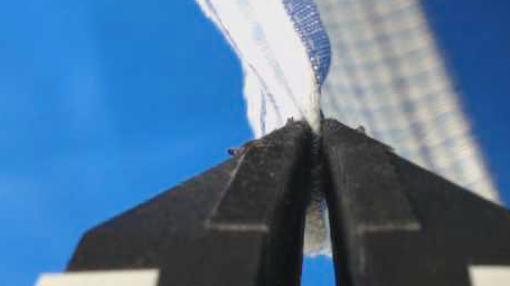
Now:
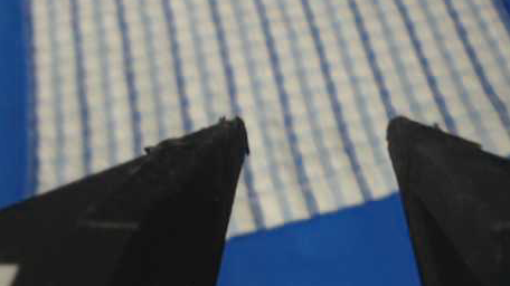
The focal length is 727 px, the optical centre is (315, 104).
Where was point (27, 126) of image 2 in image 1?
out of view
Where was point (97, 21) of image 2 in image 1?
out of view
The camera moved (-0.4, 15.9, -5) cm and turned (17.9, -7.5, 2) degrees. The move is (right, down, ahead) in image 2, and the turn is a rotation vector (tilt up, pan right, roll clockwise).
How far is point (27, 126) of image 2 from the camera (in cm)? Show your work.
Same point in image 1: out of view, so can't triangulate
Estimated depth ~ 38.3 cm
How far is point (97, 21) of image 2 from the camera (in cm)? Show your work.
Same point in image 1: out of view, so can't triangulate
Estimated depth ~ 42.2 cm
